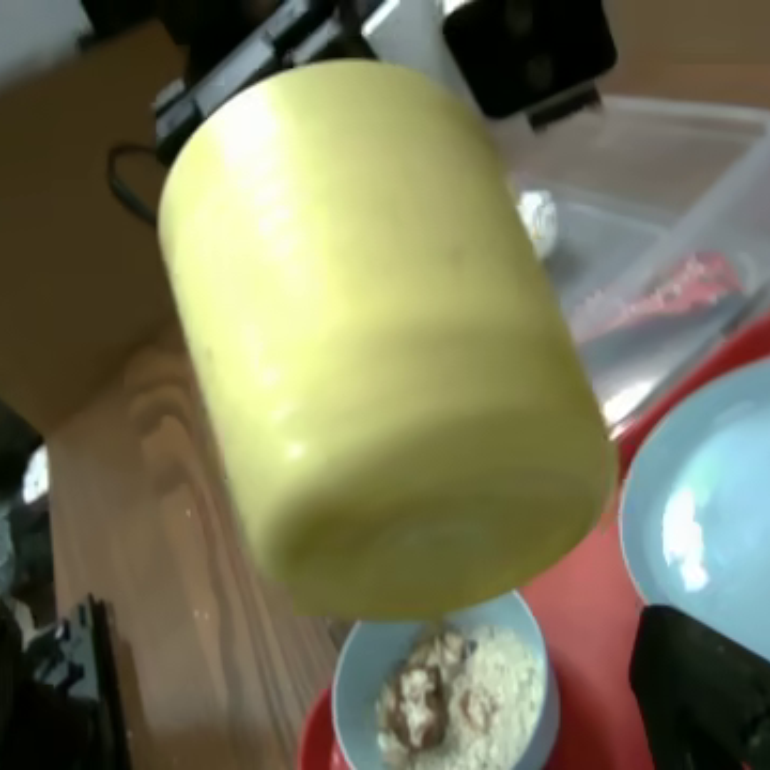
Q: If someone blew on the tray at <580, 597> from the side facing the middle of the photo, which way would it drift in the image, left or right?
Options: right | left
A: right
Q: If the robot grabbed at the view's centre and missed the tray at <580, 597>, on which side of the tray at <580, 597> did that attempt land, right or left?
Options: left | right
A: left
